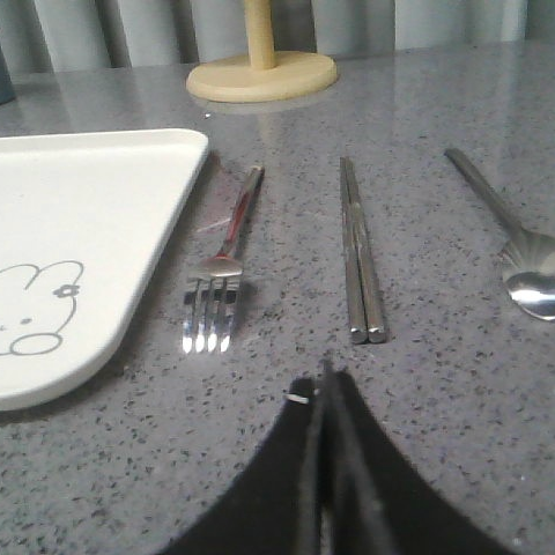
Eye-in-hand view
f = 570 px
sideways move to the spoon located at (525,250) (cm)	right: 9.4
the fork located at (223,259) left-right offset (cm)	left: 4.4
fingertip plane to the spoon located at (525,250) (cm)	15.5
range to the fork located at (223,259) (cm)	25.1
